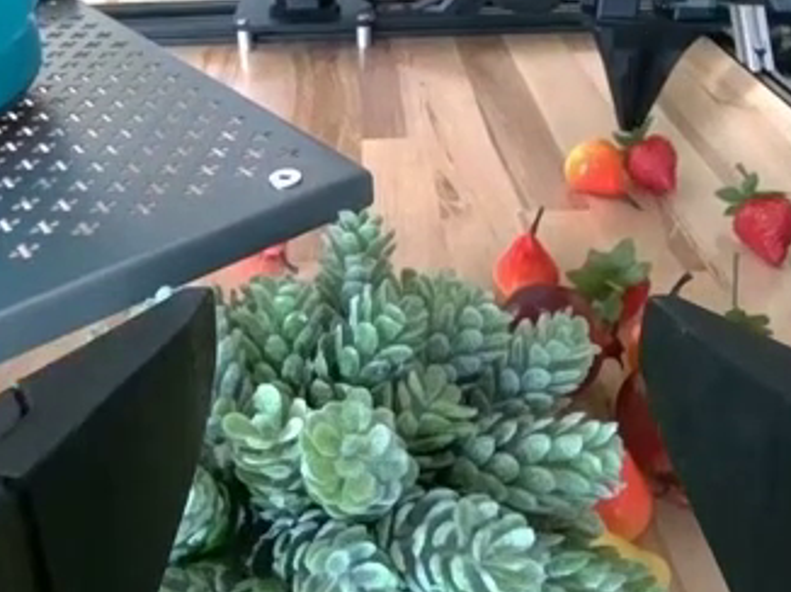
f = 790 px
Sliding the strawberry located at 763,212 over to the plant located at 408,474 would move it in the image in this vertical direction: down.
Carrying the strawberry located at 763,212 to the plant means a horizontal move to the left in the frame.
In distance from the camera, the strawberry located at 763,212 compared with the plant is farther.
